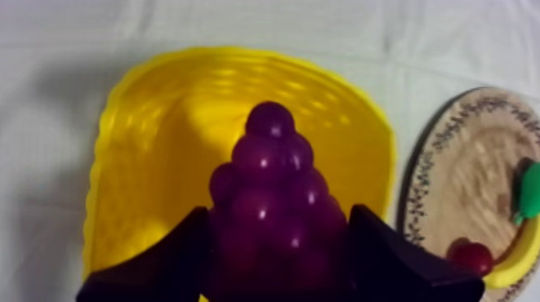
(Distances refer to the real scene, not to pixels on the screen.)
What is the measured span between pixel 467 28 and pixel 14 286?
2.179 feet

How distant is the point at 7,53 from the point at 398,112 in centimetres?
45.6

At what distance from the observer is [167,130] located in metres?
0.279

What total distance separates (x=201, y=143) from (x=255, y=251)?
0.197 metres

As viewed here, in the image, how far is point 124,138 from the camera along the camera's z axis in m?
0.206

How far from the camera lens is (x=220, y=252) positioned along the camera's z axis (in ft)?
0.371

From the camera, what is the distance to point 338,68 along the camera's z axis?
314 mm

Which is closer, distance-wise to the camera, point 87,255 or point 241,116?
point 87,255

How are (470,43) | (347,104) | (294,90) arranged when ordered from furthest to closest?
(470,43)
(294,90)
(347,104)

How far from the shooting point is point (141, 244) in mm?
260

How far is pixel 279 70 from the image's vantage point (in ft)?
0.690

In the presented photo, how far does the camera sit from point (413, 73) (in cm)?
32.8

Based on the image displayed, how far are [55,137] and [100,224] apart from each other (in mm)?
156

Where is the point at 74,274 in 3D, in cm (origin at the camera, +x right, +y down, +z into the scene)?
(-20.7, 13.1, 26.9)

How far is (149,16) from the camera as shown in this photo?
0.287 meters

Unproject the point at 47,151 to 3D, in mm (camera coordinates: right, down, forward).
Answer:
(-230, 0, 269)

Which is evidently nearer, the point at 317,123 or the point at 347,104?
the point at 347,104
